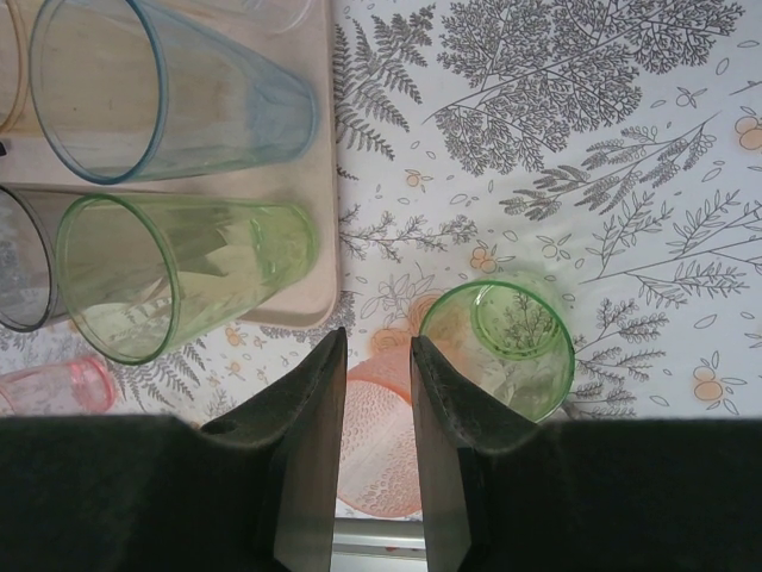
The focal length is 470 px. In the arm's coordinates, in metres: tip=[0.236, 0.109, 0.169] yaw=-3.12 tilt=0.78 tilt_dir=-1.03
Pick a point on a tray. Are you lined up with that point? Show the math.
Tray: pixel (305, 181)
Where the gripper would land, going straight down: (455, 292)
Error right in the picture ≈ -0.132 m
Error up in the picture ≈ 0.051 m
Picture right, in the arm's axes = (cos(yaw), sin(yaw)) = (cos(-3.12), sin(-3.12)) = (-1.000, -0.022)
Picture up, in the arm's axes = (-sin(yaw), cos(yaw)) = (0.022, -1.000)
Move = error right × picture right + error up × picture up = -0.132 × (-1.000, -0.022) + 0.051 × (0.022, -1.000) = (0.133, -0.048) m
New position = tip + move = (0.236, 0.109) + (0.133, -0.048) = (0.369, 0.061) m
Distance to move = √(0.133² + (-0.048)²) = 0.141 m
Lined up (within 0.02 m)? 0.141 ≥ 0.02, so no
